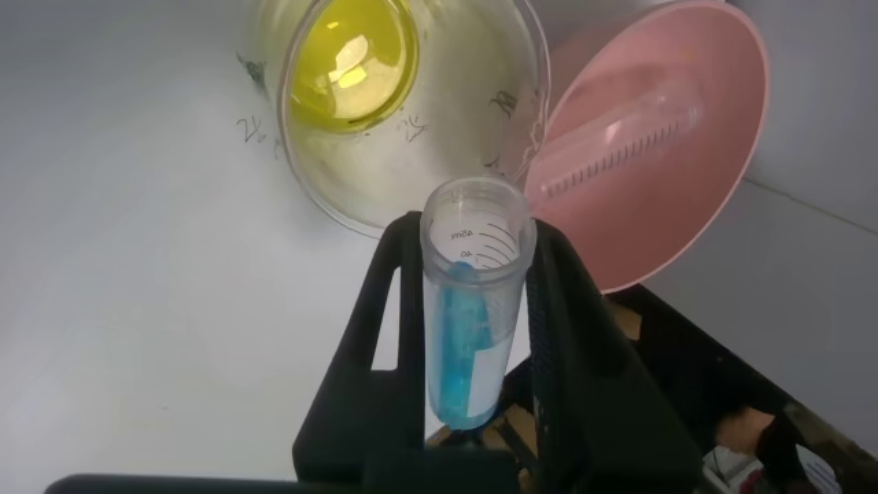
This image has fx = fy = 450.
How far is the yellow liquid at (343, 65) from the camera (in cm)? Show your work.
Physical size ≈ 5.6 cm
Edge pixels: (295, 65), (416, 65)
Size in the image = 416 − 295 = 121 px
Distance from the camera = focal length × physical size / size in the image = 450 × 5.6 / 121 = 20.8 cm
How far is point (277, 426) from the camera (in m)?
0.31
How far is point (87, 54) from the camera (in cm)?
16.7
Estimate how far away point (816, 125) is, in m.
0.29
